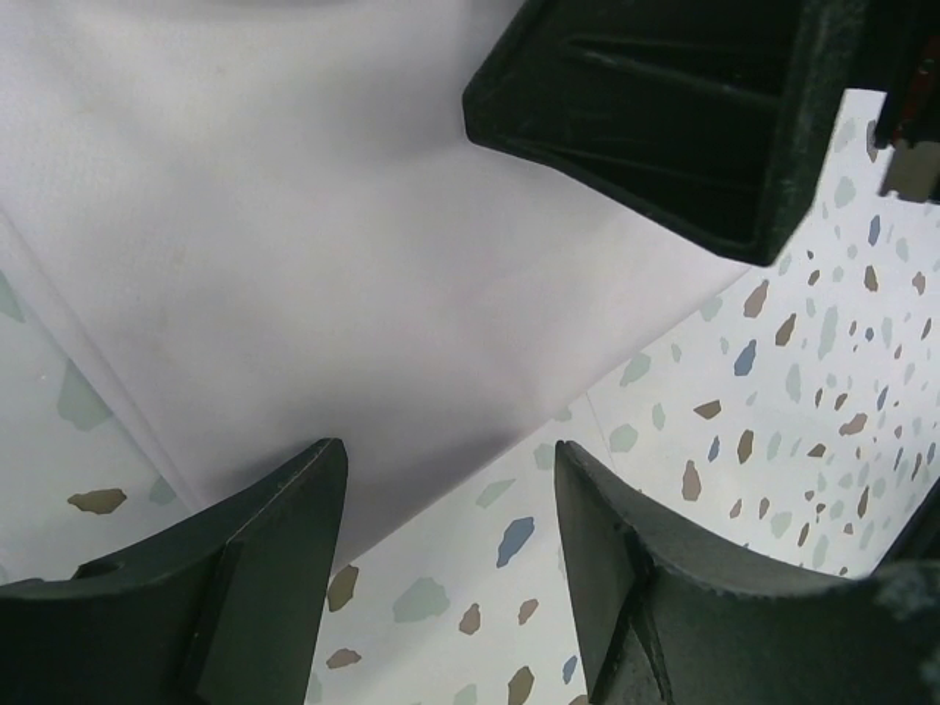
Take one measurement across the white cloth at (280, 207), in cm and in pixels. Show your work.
Actual span ~ 13.3 cm
Endpoints: (79, 366), (496, 38)
Span in the image = sqrt((496 - 79)**2 + (366 - 38)**2) = 531 px
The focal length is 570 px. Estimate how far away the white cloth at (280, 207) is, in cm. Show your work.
Distance = focal length * actual span / span in the image = 570 * 13.3 / 531 = 14.3 cm
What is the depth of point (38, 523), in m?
0.120
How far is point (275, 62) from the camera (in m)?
0.130
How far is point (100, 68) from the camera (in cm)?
11.3
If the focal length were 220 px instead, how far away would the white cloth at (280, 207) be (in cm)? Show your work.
Distance = focal length * actual span / span in the image = 220 * 13.3 / 531 = 5.5 cm
